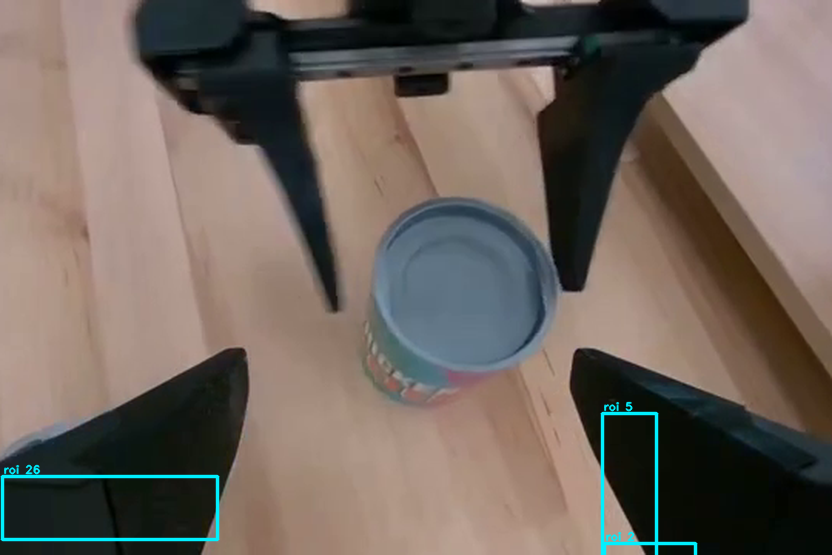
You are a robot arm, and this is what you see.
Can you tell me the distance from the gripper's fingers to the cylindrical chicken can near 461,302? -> 5.4 centimeters
